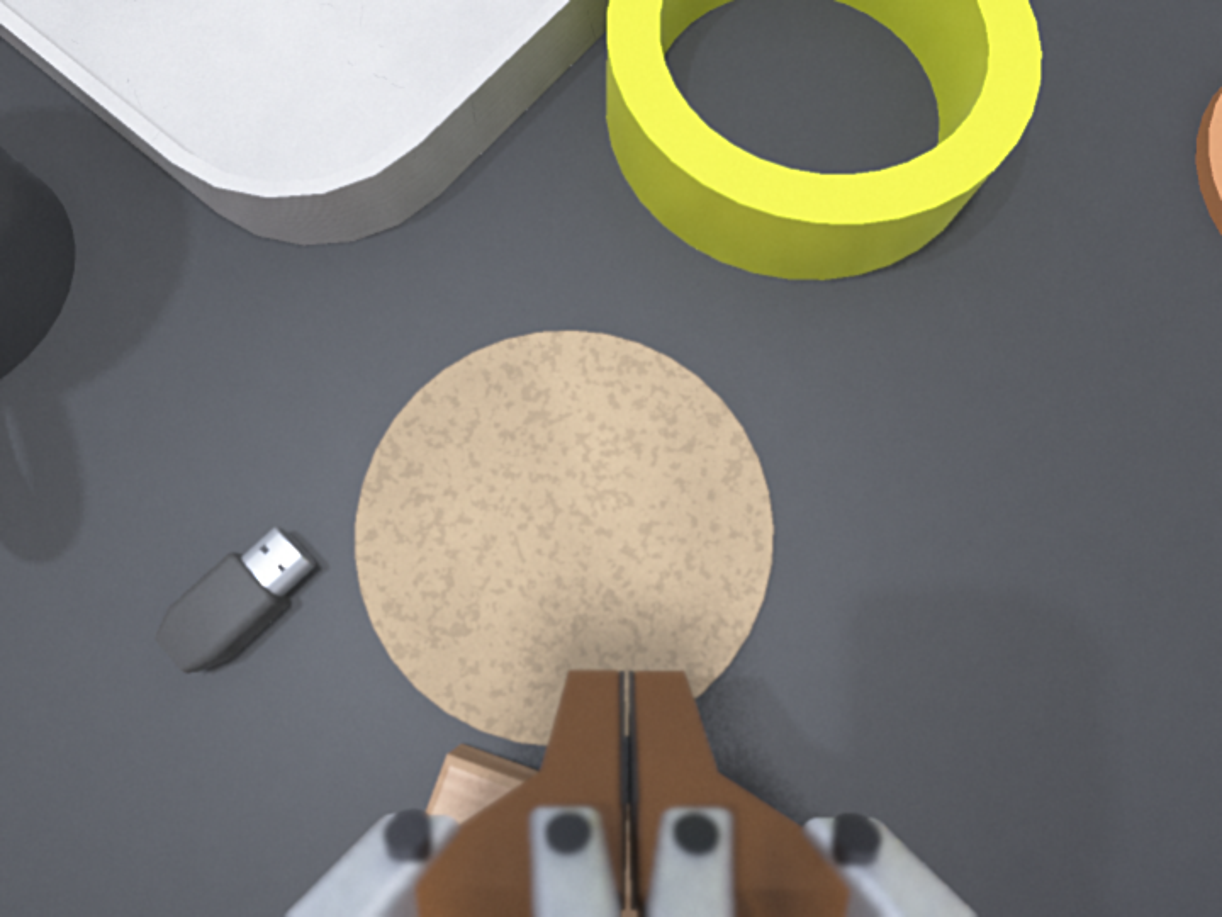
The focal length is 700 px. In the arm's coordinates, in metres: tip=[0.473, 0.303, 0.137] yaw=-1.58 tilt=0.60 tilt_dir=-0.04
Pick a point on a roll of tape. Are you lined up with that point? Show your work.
Roll of tape: at (805, 208)
Where the gripper would land, going straight down: (616, 691)
Gap right in the picture ≈ 0.040 m
Gap up in the picture ≈ 0.099 m
Picture right, in the arm's axes = (cos(yaw), sin(yaw)) = (cos(-1.58), sin(-1.58)) = (-0.009, -1.000)
Picture up, in the arm's axes = (-sin(yaw), cos(yaw)) = (1.000, -0.009)
Move = gap right × picture right + gap up × picture up = 0.040 × (-0.009, -1.000) + 0.099 × (1.000, -0.009) = (0.099, -0.041) m
Goal = tip + move = (0.473, 0.303) + (0.099, -0.041) = (0.572, 0.262) m
Length of the move = √(0.099² + (-0.041)²) = 0.107 m
Lined up (within 0.02 m)? 0.107 ≥ 0.02, so no
